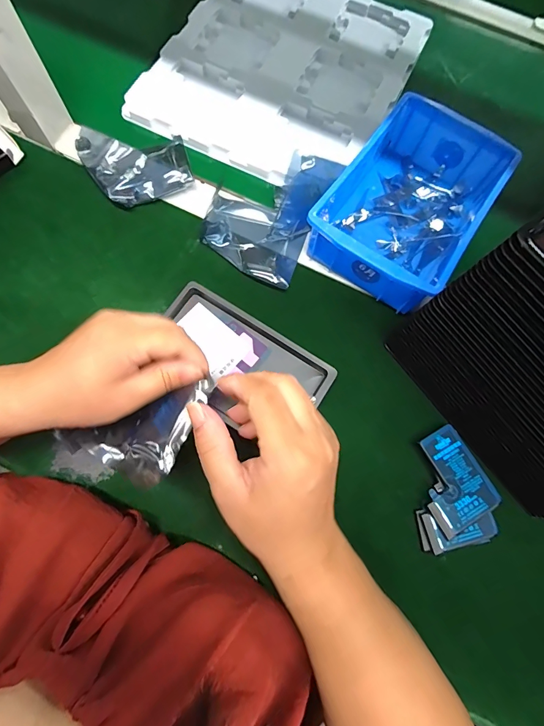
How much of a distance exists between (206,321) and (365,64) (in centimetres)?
39.5

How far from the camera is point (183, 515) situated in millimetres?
303

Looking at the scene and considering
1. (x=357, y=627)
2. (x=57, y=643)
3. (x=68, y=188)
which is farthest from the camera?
(x=68, y=188)

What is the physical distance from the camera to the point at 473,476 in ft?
1.040

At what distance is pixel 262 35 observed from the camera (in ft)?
1.482

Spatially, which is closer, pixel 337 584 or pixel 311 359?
pixel 337 584

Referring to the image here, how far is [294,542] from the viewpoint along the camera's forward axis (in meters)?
0.196

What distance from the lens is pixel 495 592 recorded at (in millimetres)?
304

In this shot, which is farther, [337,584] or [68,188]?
[68,188]

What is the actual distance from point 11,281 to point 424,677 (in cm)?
46.6

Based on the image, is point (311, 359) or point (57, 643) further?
point (311, 359)

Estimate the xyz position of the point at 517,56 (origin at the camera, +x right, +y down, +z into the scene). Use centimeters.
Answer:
(32.4, -40.5, 47.6)

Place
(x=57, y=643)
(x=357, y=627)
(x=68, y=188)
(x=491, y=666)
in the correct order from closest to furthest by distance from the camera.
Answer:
(x=57, y=643), (x=357, y=627), (x=491, y=666), (x=68, y=188)

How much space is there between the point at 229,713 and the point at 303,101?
1.808 feet

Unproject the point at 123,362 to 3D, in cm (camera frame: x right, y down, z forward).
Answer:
(-8.9, 0.0, 21.4)

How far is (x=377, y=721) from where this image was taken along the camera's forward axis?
217 mm

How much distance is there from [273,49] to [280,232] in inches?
10.32

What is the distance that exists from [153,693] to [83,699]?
0.033 m

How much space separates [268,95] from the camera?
1.398ft

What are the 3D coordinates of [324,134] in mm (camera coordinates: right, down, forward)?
(61, -269, 422)

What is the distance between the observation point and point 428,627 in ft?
0.976

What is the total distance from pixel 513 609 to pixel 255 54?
2.103ft

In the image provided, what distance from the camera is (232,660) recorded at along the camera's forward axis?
0.215 metres
